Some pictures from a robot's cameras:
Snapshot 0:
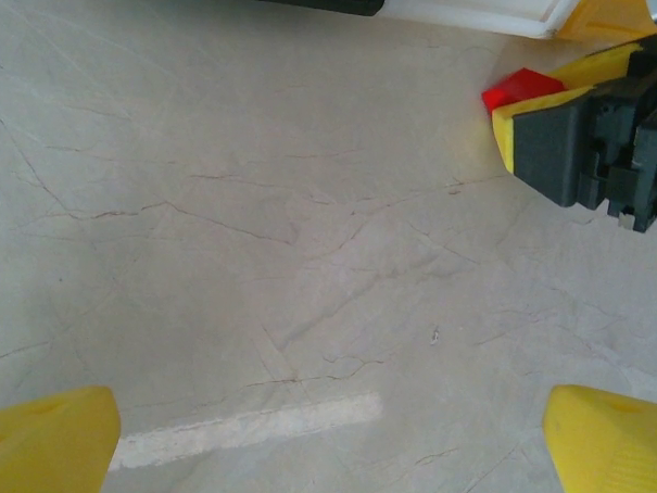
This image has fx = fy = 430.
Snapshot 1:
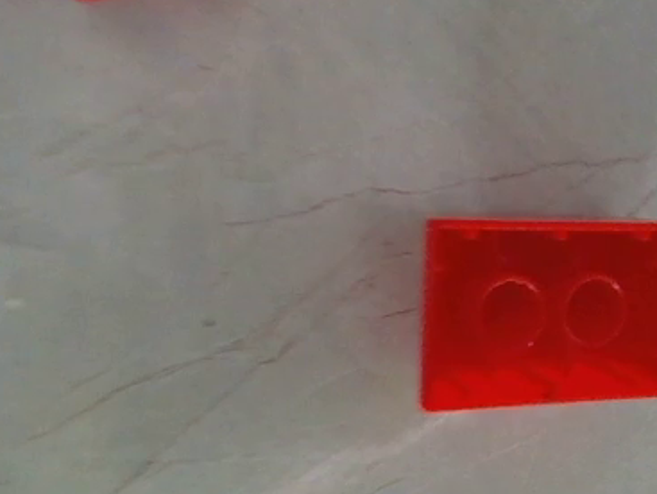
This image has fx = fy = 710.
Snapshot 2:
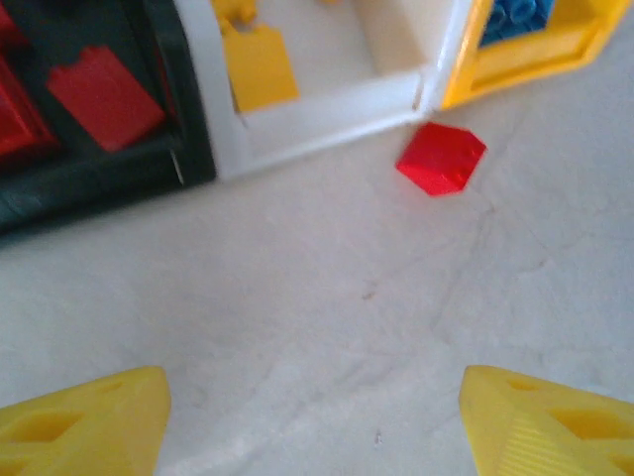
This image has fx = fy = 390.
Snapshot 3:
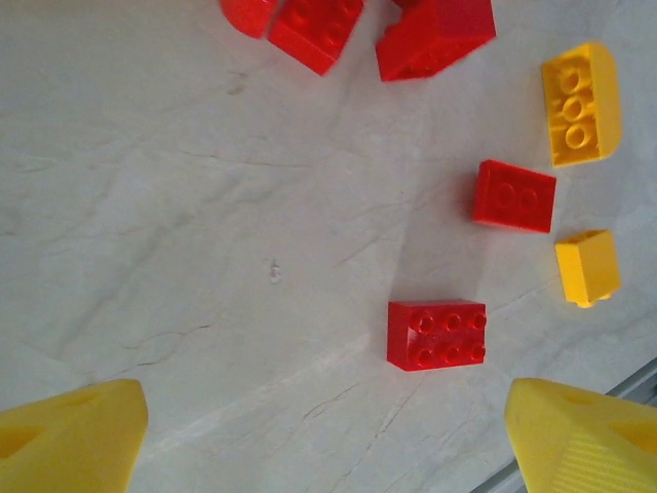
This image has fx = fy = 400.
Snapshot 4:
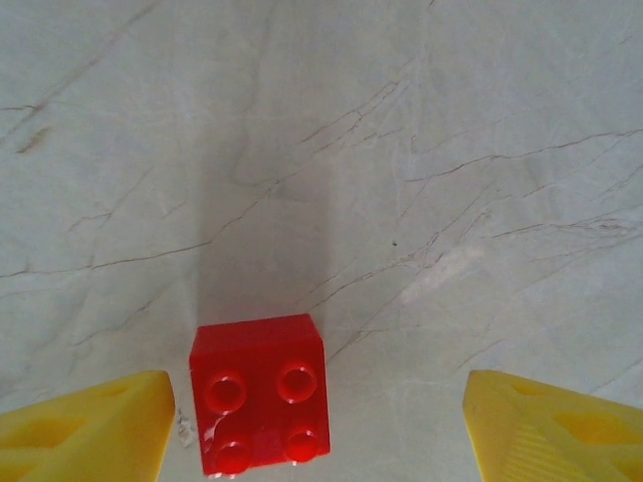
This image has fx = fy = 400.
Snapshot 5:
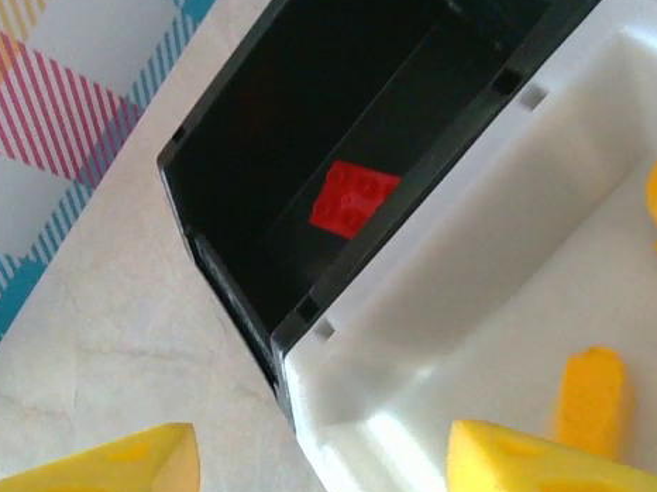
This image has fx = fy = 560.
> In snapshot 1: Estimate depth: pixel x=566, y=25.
About 13.5 cm
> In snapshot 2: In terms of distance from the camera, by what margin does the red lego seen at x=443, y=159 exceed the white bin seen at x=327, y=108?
About 4.0 cm
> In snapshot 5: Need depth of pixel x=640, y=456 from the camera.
About 18.2 cm
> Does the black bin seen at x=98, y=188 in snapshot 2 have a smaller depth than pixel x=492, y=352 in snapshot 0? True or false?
True
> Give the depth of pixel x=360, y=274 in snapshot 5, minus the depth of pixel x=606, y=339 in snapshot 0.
-15.4 cm
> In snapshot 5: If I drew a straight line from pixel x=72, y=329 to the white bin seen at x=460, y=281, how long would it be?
About 31.4 cm
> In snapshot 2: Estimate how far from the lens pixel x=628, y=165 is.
About 29.0 cm
